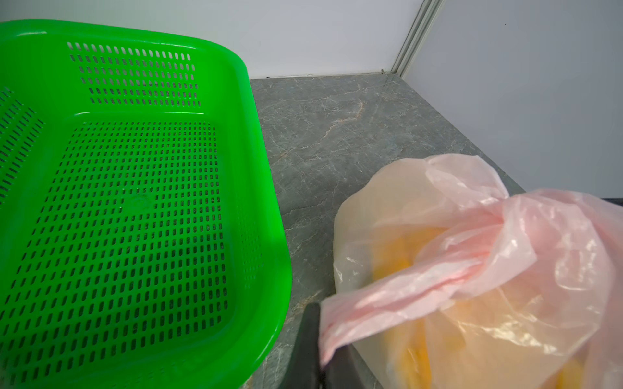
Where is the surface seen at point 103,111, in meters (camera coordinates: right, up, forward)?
(-0.297, 0.105, 0.306)

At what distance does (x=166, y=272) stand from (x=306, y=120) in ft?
1.04

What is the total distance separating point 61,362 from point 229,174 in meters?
0.21

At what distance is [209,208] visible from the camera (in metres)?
0.27

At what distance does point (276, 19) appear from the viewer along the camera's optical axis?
43.1 centimetres

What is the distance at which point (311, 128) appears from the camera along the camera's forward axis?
41.2 centimetres

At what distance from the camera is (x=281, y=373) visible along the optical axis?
0.20 meters

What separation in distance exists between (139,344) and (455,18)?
2.676 ft

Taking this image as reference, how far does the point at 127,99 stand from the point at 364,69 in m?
0.57

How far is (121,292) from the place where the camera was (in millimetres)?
200

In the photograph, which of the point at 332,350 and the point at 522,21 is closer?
the point at 332,350

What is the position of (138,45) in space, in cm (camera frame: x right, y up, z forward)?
(-22.3, 17.4, 27.7)

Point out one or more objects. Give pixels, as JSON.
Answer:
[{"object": "banana", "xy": [395, 259]}]

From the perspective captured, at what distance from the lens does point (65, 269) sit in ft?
0.66

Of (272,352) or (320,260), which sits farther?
(320,260)

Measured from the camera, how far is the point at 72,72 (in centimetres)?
27.3

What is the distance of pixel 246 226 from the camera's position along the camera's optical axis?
0.21m

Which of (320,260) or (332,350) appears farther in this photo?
(320,260)
